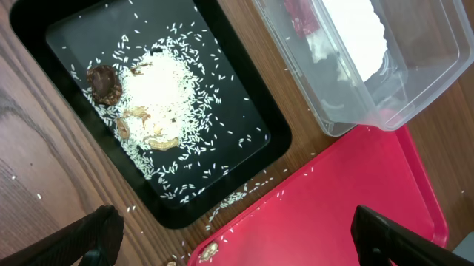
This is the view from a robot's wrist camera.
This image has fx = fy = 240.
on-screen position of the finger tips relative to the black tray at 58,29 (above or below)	Below
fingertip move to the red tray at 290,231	Right by 7.8 centimetres / down by 20.9 centimetres / forward by 17.9 centimetres
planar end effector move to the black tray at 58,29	Left by 19.2 centimetres / up by 6.1 centimetres
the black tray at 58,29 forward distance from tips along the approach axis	20.8 centimetres
